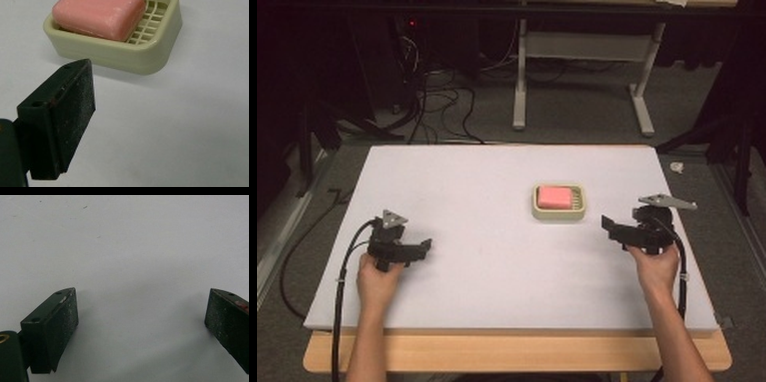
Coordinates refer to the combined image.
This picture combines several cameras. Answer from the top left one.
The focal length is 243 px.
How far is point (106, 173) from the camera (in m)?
0.174
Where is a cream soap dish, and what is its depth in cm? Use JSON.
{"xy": [162, 45], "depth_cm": 20.9}
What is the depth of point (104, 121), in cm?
19.8
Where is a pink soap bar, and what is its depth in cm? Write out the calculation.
Position in the image: (99, 9)
Endpoints: (58, 1), (140, 18)
Size in the image = √((140 − 58)² + (18 − 1)²) = 84 px
Physical size ≈ 7.9 cm
Distance = focal length × physical size / size in the image = 243 × 7.9 / 84 = 22.9 cm
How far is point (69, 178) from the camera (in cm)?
17.5
